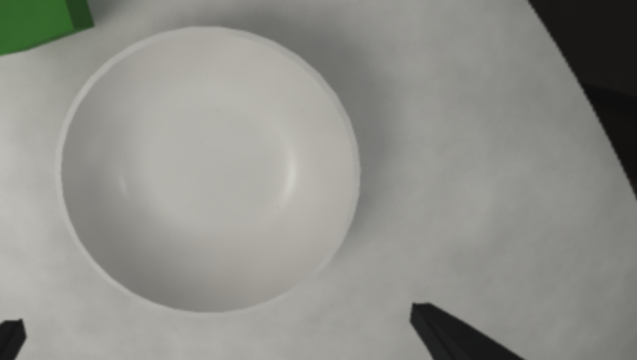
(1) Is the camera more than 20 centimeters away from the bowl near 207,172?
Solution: yes
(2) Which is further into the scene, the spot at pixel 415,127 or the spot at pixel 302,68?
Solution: the spot at pixel 415,127
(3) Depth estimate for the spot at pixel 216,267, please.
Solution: 26.0 centimeters
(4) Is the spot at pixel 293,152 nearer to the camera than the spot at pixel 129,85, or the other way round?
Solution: the spot at pixel 129,85
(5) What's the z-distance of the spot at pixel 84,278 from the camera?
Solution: 26.3 centimeters
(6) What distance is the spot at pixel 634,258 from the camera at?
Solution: 33.4 centimeters
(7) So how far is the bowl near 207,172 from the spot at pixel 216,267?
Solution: 5.0 centimeters
